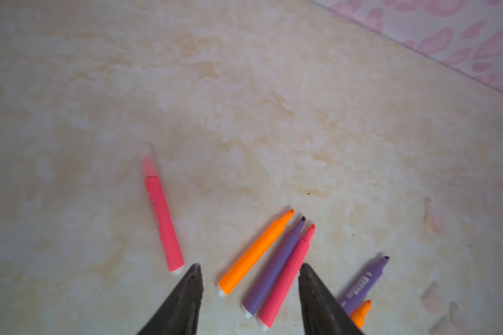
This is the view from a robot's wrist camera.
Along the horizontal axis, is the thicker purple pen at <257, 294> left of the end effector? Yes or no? No
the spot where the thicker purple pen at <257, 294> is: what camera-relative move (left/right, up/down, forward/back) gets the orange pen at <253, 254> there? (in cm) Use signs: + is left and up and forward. [-0.4, -3.6, -1.0]
